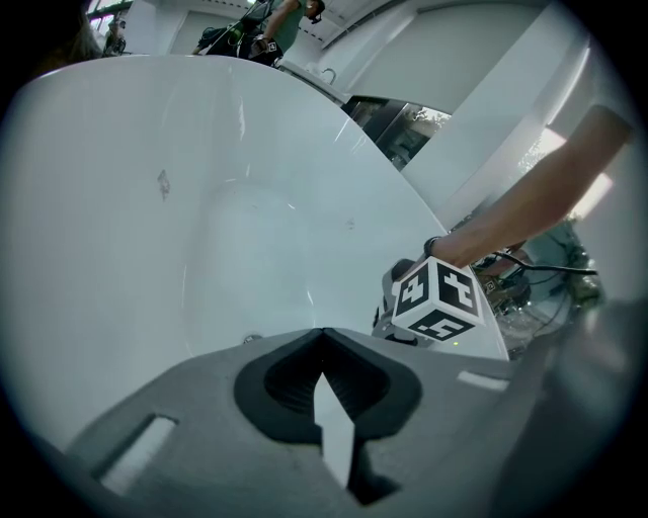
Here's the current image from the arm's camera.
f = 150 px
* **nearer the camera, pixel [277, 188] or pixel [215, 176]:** pixel [215, 176]
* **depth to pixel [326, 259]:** 51 centimeters
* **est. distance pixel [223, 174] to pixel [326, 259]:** 57 centimeters
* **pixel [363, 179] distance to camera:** 48 centimeters
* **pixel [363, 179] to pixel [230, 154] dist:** 58 centimeters
